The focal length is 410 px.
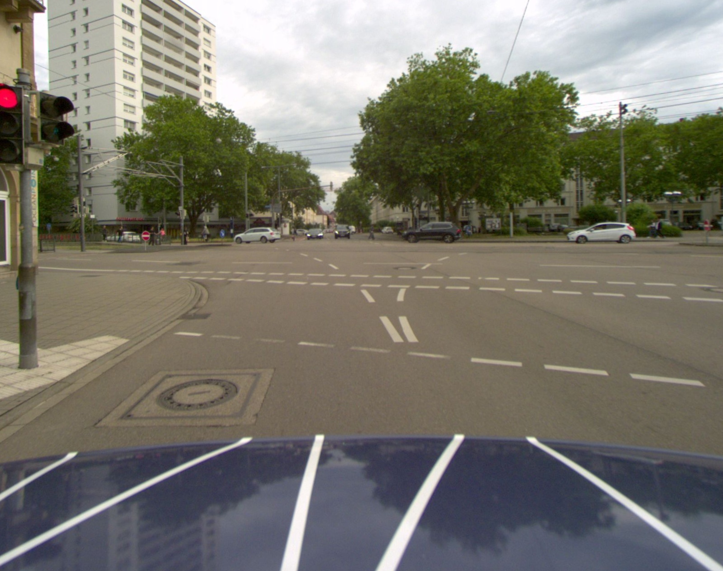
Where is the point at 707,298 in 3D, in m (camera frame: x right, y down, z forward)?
(6.92, 0.18, 9.27)

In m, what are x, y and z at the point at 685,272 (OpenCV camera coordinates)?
(9.35, -0.50, 13.21)

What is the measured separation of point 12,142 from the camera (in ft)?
12.0

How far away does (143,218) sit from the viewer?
64556 millimetres

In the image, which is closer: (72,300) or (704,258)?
(72,300)

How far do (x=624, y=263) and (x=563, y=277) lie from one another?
4916 millimetres

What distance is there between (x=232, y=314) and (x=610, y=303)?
7416 mm

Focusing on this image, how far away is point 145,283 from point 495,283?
387 inches

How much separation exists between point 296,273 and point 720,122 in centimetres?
6983

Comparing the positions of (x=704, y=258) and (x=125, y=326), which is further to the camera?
(x=704, y=258)

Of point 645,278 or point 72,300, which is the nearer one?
point 72,300

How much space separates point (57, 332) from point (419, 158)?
35.9m

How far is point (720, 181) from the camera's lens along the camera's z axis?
6478 cm

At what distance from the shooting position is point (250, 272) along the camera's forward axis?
14.7 m

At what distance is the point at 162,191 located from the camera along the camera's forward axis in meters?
51.8

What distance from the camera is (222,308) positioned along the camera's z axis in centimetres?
876

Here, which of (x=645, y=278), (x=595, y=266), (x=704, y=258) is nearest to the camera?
(x=645, y=278)

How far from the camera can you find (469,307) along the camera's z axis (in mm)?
8465

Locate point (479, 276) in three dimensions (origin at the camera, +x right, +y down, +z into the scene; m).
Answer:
(3.37, -0.34, 12.69)

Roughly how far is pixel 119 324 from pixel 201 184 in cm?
5624

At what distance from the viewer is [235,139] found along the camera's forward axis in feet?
193

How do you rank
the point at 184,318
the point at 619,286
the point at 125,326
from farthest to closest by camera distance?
1. the point at 619,286
2. the point at 184,318
3. the point at 125,326

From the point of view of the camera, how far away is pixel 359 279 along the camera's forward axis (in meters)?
12.6
